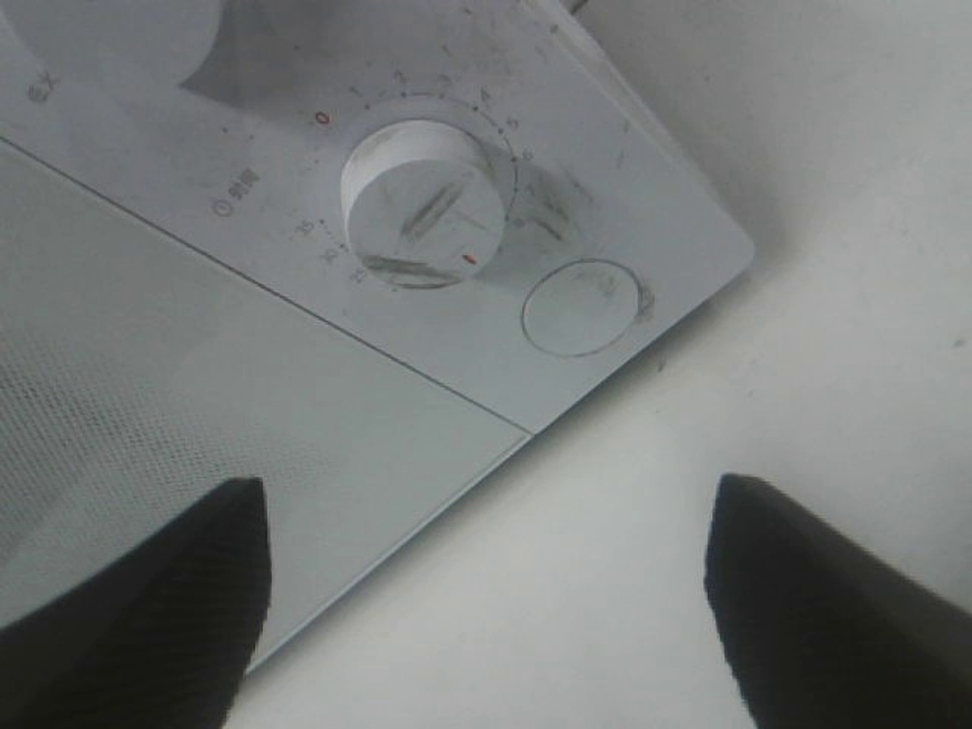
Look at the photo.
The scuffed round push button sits 11 cm from the gripper's fingertips.
